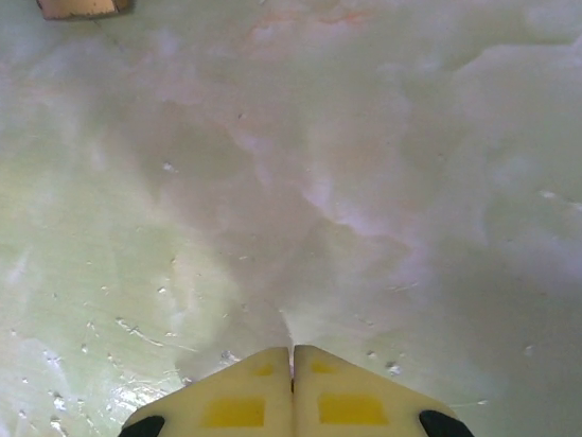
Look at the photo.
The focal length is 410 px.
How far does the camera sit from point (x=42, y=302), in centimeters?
12.5
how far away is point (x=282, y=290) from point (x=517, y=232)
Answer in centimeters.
5.8
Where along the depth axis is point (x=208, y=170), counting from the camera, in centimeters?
11.7
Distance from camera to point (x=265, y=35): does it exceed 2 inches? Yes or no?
Yes.
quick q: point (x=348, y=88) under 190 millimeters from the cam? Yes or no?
Yes.
